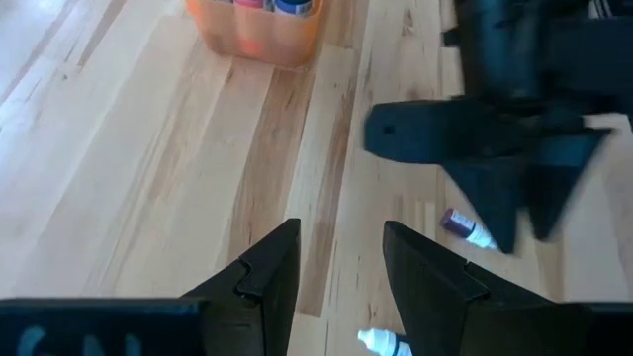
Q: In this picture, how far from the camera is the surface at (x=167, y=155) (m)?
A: approximately 0.283 metres
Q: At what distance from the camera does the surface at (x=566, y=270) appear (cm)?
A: approximately 28.1 centimetres
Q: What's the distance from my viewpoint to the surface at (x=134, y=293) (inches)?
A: approximately 9.3 inches
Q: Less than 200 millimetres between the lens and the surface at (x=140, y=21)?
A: no
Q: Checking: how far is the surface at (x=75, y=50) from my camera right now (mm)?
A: approximately 316 millimetres
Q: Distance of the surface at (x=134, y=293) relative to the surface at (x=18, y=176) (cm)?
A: approximately 14.2 centimetres
